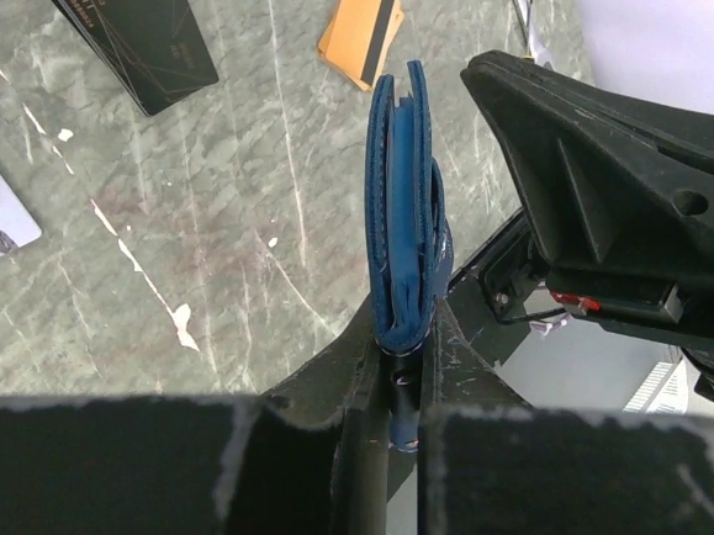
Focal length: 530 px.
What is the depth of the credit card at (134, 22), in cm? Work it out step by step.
Actual span: about 5.5 cm
Opposite edges: (106, 35), (188, 0)
Span in the image = sqrt((188 - 106)^2 + (35 - 0)^2) = 89 px
Depth = focal length * actual span / span in the image = 530 * 5.5 / 89 = 32.8 cm
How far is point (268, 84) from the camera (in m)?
0.381
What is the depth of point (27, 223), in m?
0.277
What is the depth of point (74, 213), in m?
0.300
